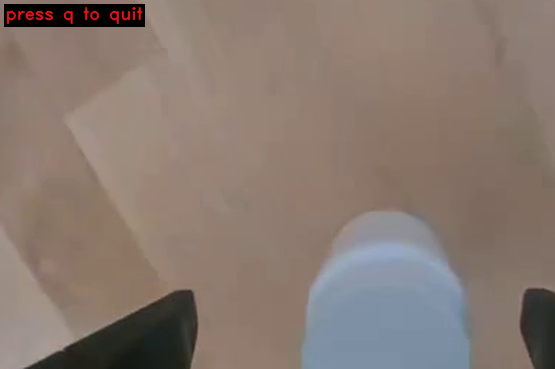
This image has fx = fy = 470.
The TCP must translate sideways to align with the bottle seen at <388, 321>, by 7 mm to the right.
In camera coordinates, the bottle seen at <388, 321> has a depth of 99 mm.
